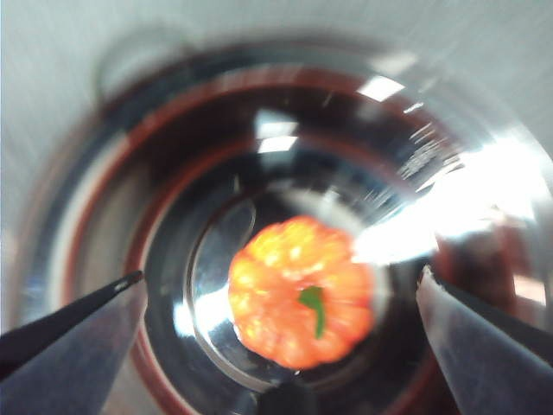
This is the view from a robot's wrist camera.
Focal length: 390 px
So how far away from us is point x=527, y=47 in this picture in centimeters? 34.8 cm.
Point x=436, y=322 nearer to the lens than the pumpkin at x=301, y=291? Yep.
Please estimate how far point x=255, y=213 lies from the pumpkin at x=301, y=291. Answer in centimeters. 9.4 cm.
Tell me the distance from the viewpoint to point x=255, y=213. Answer in centimeters. 27.0 cm.
Taking 20 cm as the threshold, is point x=45, y=54 beyond it from the camera? Yep.
